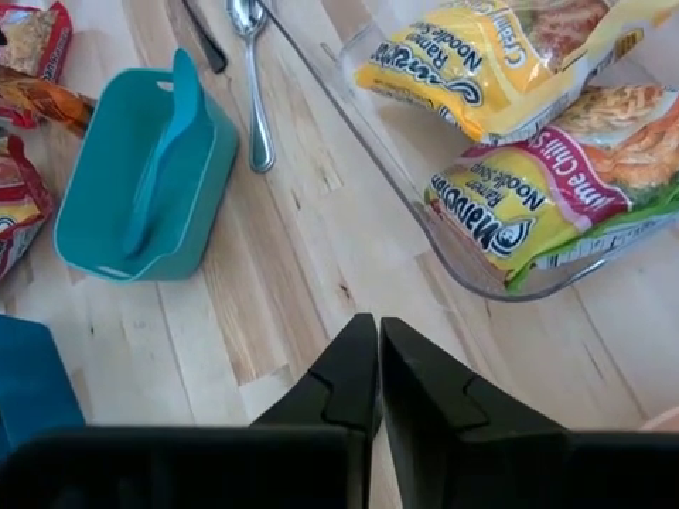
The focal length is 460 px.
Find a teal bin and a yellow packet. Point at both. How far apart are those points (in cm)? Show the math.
Teal bin: pixel (132, 115), depth ≈ 37.0 cm
Yellow packet: pixel (494, 62), depth ≈ 21.8 cm
Difference across the image ≈ 24.2 cm
Depth difference = 37.0 - 21.8 = 15.2 cm
Straight-line distance = sqrt(difference across the image^2 + depth difference^2) = sqrt(24.2^2 + 15.2^2) = 28.6 cm
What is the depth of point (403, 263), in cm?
30.2
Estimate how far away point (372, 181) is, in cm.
32.1
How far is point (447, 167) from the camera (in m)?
0.302
